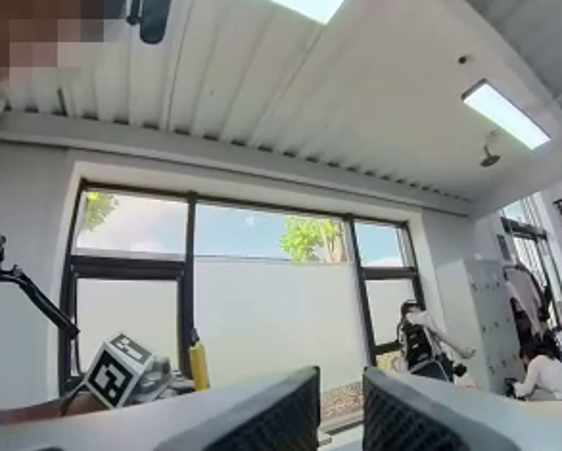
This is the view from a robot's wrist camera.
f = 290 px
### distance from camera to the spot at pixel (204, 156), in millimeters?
about 2396 millimeters

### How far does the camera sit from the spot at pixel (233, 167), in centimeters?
about 251.5 centimeters

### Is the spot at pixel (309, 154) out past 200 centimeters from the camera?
yes

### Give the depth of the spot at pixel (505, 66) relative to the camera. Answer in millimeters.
about 1573 millimeters

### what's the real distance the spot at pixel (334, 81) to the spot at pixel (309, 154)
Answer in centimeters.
about 90.1 centimeters

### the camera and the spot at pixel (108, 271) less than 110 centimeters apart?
no

